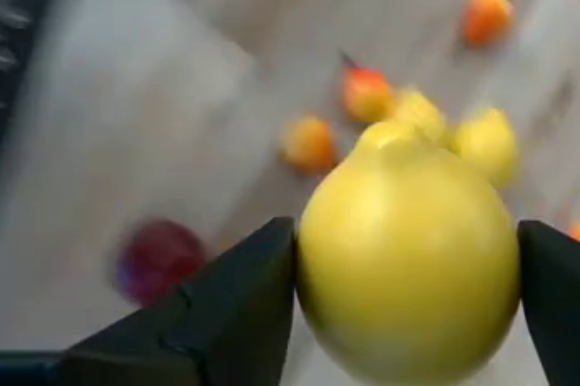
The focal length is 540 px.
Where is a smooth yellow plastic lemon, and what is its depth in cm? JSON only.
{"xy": [408, 239], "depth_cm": 8.7}
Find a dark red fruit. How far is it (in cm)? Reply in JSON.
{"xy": [162, 256], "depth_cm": 27.6}
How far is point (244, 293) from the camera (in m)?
0.07
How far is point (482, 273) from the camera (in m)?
0.09
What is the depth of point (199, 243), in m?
0.30
